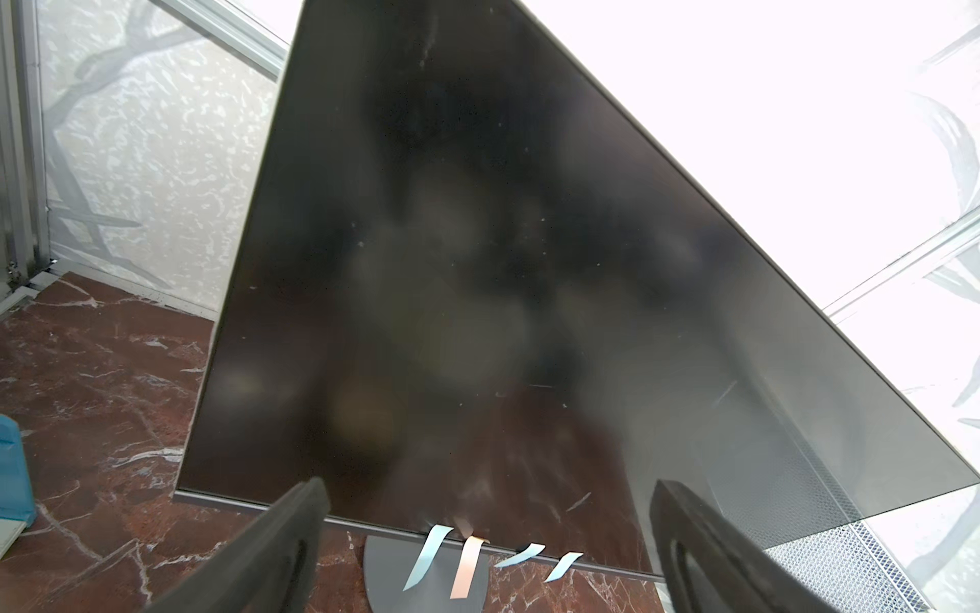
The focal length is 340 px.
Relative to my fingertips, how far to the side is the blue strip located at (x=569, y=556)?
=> About 3.8 in right.
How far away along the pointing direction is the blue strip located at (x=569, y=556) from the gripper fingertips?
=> Roughly 6.8 in.
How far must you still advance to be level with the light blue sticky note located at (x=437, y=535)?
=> Something like 5.4 in.
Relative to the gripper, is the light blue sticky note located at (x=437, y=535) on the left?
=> Yes
